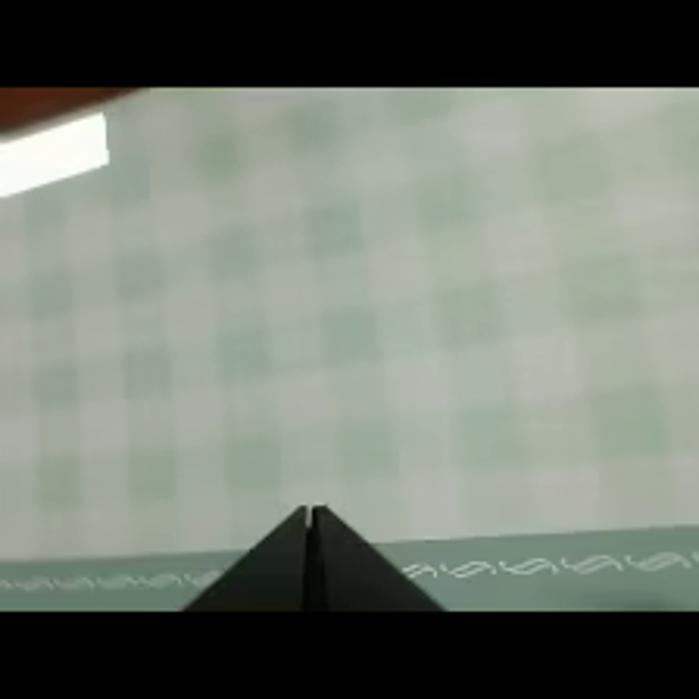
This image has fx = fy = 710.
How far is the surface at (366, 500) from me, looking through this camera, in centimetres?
47.7 centimetres

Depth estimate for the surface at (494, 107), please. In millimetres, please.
476 millimetres

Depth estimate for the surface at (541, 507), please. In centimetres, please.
44.0 centimetres

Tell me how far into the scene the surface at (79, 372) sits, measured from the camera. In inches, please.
22.3 inches

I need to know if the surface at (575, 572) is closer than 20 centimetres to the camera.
nope

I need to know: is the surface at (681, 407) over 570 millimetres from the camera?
nope

